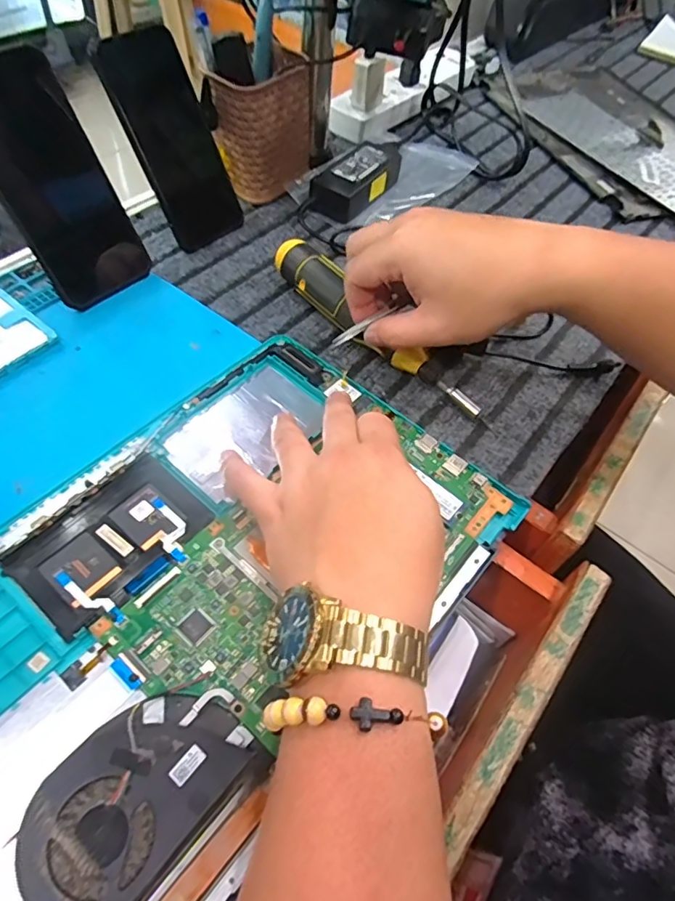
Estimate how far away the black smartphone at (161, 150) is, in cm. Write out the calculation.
Edges: (123, 32), (220, 237)
Actual size across the line of sight ≈ 19.3 cm
Apparent size = √((220 - 123)² + (237 - 32)²) = 227 px
Focal length ≈ 530 px
Distance from the camera = focal length × actual size / apparent size = 530 × 19.3 / 227 = 45.1 cm
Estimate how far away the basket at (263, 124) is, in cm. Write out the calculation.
Edges: (275, 43), (274, 200)
Actual size across the line of sight ≈ 15.2 cm
Apparent size = √((275 - 274)² + (200 - 43)²) = 157 px
Distance from the camera = focal length × actual size / apparent size = 530 × 15.2 / 157 = 51.3 cm
